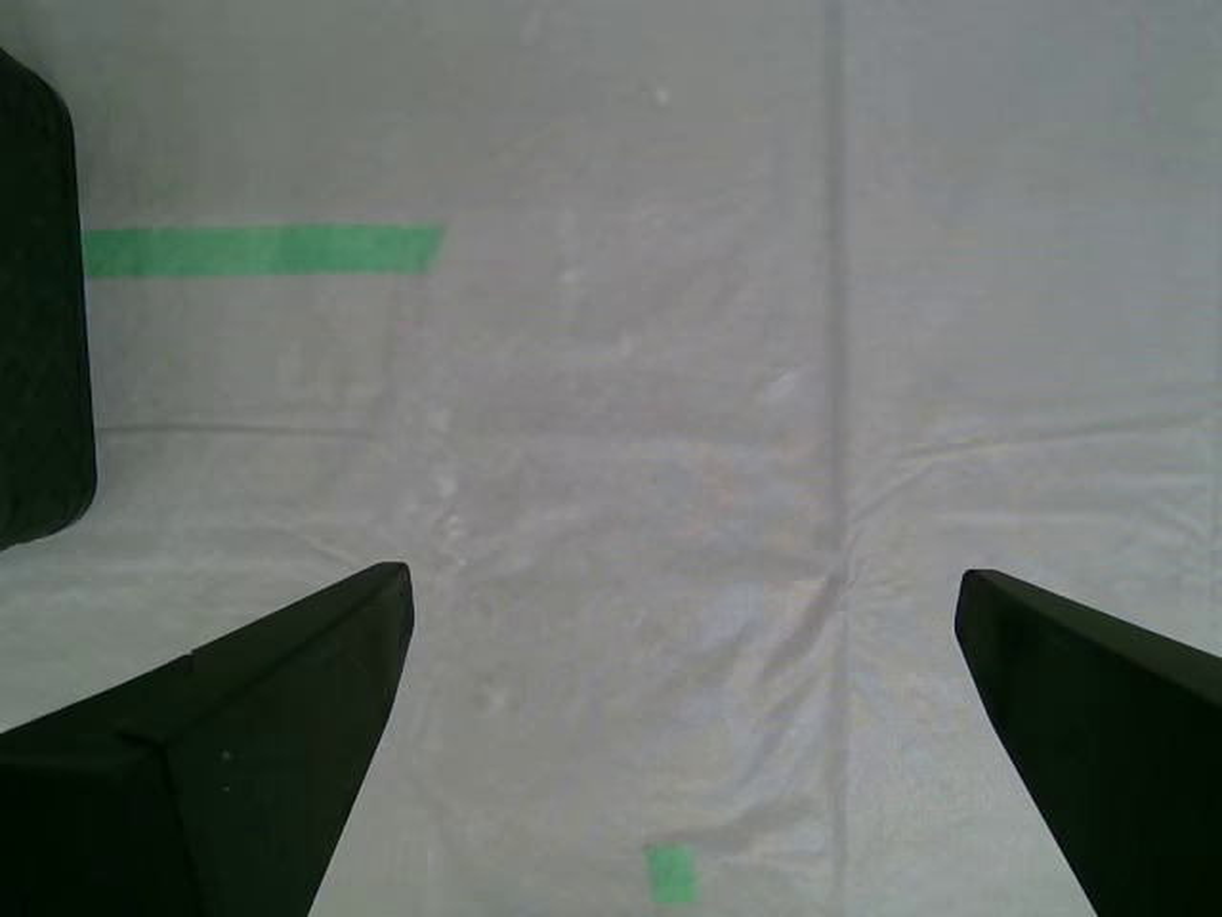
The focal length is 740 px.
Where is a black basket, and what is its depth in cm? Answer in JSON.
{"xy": [48, 469], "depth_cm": 25.9}
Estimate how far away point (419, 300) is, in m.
0.293
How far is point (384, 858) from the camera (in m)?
0.304
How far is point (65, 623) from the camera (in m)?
0.290
